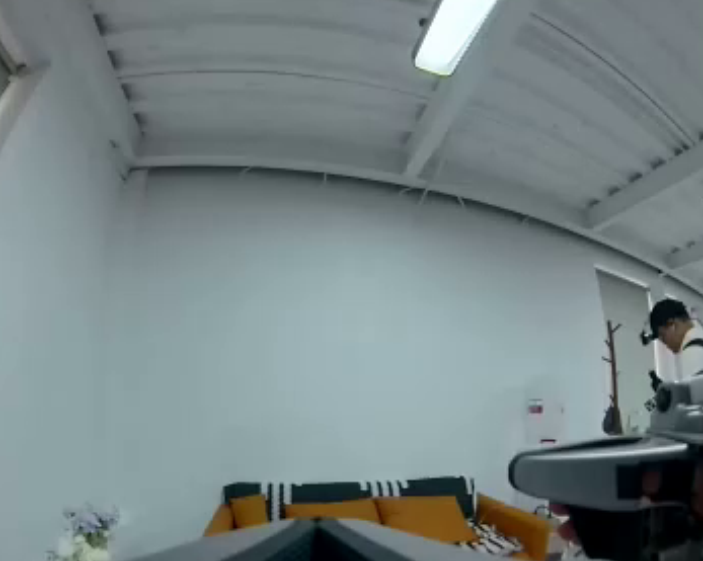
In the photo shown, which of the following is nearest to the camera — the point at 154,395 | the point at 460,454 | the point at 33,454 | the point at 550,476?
the point at 550,476

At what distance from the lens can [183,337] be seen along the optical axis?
5.356 feet

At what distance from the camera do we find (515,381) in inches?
83.97

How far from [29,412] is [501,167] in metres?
3.349

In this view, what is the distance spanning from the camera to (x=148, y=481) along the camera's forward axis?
1.246m

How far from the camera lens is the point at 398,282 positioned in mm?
2150

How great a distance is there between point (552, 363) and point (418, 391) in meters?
1.299

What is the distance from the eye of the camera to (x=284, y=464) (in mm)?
1509

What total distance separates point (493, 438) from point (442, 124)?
209.2 centimetres

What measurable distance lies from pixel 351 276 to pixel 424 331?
0.616 meters

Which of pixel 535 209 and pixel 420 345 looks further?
pixel 535 209

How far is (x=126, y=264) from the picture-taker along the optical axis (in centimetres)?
167.7

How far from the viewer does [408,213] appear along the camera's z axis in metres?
2.403

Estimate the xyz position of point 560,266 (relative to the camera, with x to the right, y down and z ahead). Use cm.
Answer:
(195.3, -22.2, 271.9)

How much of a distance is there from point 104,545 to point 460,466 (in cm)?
204.5

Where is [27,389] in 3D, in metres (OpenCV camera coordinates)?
(-1.366, 0.361, 0.817)

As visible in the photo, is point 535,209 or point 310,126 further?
point 535,209

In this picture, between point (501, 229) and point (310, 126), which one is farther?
point (501, 229)

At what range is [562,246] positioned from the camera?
2.834 meters

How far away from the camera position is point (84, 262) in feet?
4.517

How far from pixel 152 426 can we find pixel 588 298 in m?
3.776

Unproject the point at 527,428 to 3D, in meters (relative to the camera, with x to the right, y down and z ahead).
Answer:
(1.348, 1.012, 1.956)

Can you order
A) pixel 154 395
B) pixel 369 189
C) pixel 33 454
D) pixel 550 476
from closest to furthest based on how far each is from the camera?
pixel 550 476, pixel 33 454, pixel 154 395, pixel 369 189
